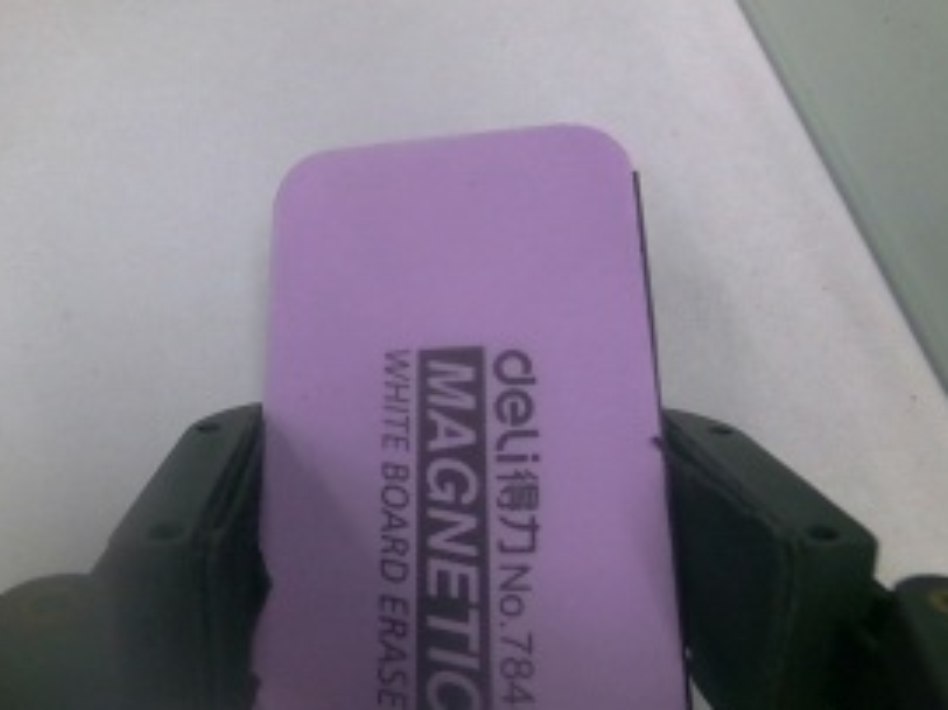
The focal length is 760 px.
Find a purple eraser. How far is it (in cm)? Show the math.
Location: (474, 701)
Edges: (267, 480), (662, 480)
Span in pixels = 662 − 267 = 395 px
Actual span ≈ 4.2 cm
Depth = focal length × actual span / span in pixels = 760 × 4.2 / 395 = 8.1 cm
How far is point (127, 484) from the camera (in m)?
0.128
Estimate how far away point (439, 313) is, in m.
0.085
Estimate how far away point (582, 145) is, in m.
0.089
